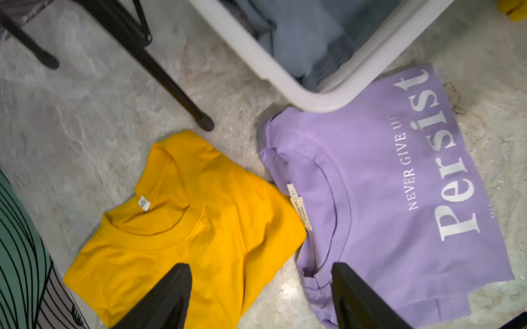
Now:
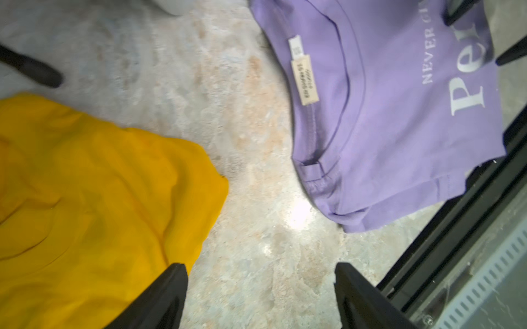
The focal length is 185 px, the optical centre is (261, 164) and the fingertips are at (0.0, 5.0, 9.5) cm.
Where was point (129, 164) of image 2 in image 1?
[244, 198]
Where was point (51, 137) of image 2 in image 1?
[199, 164]
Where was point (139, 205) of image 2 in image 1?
[241, 228]
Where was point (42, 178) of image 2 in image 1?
[184, 189]
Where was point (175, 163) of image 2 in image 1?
[273, 206]
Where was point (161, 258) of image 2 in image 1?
[242, 273]
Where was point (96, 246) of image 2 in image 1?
[200, 248]
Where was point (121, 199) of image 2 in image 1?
[231, 220]
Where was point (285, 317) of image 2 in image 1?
out of view
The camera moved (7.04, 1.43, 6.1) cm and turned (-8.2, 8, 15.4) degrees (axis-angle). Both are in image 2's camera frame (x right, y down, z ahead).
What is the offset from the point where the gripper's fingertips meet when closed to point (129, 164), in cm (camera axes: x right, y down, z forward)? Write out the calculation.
In image 1: (244, 198)
Lens distortion: small
Without the rotation = (244, 198) rotated by (8.2, -8, -15.4) degrees = (224, 179)
Shift in x = 224 - 129 = 95 px
Pixels from centre = 224 - 261 = -37 px
Depth = (focal length * move right - pixels from centre * move ahead) / shift = (185 * 7.04 - (-37) * 6.1) / 95 = (1302.4 - (-225.7)) / 95 = 1528.1 / 95 = 16.1 cm
Right of the camera = (x - centre x) * depth / focal length = (129 - 261) * 16.1 / 185 = -11.5 cm
Down from the camera = (y - centre y) * depth / focal length = (164 - 164) * 16.1 / 185 = 0.0 cm
Offset = (right, down, depth) - fingertips = (-11.5, 0.0, 16.1) - (0.0, 5.0, 9.5) = (-11.5, -5.0, 6.6) cm
Between the fingers? no
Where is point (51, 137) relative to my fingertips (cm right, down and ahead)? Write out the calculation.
In image 1: (199, 164)
Lens distortion: small
Without the rotation = (199, 164) rotated by (8.2, -8, -15.4) degrees = (167, 158)
Shift in x = 167 - 51 = 116 px
Pixels from centre = 167 - 261 = -94 px
Depth = (focal length * move right - pixels from centre * move ahead) / shift = (185 * 7.04 - (-94) * 6.1) / 116 = (1302.4 - (-573.4)) / 116 = 1875.8 / 116 = 16.2 cm
Right of the camera = (x - centre x) * depth / focal length = (51 - 261) * 16.2 / 185 = -18.4 cm
Down from the camera = (y - centre y) * depth / focal length = (137 - 164) * 16.2 / 185 = -2.4 cm
Offset = (right, down, depth) - fingertips = (-18.4, -2.4, 16.2) - (0.0, 5.0, 9.5) = (-18.4, -7.4, 6.7) cm
Between the fingers? no
